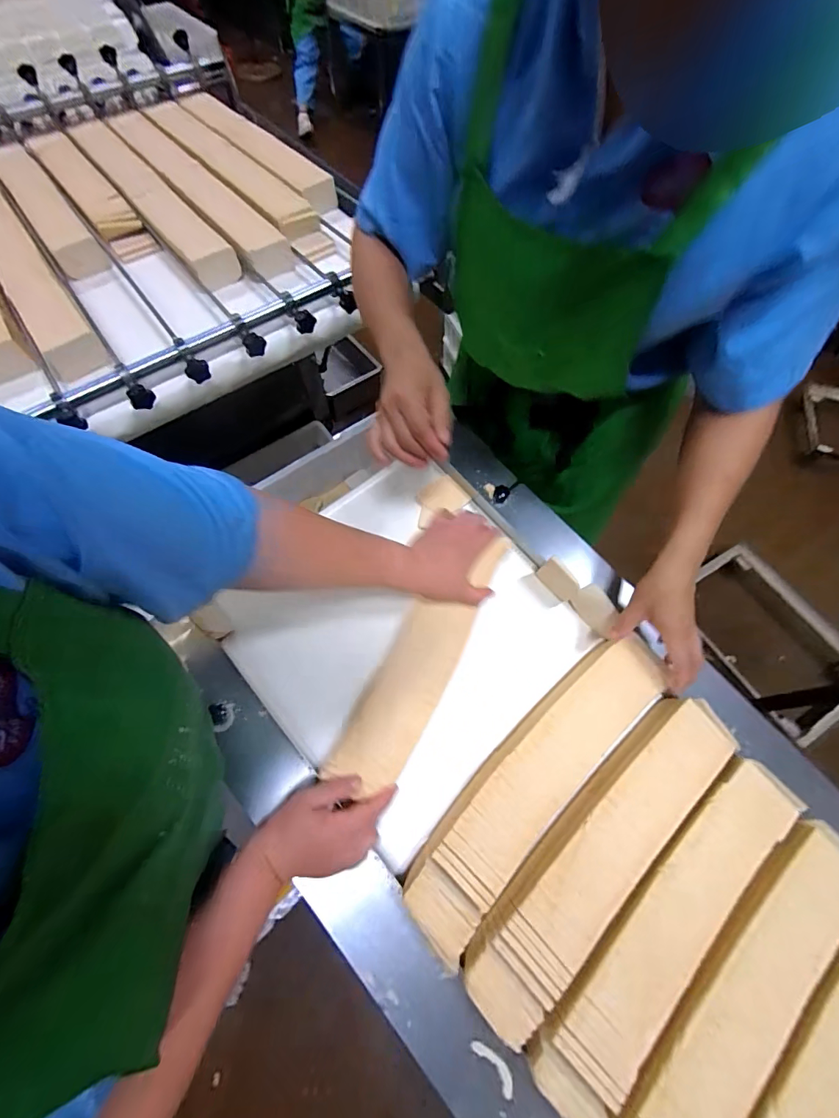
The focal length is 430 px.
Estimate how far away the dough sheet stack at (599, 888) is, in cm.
46.2
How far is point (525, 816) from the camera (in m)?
0.47
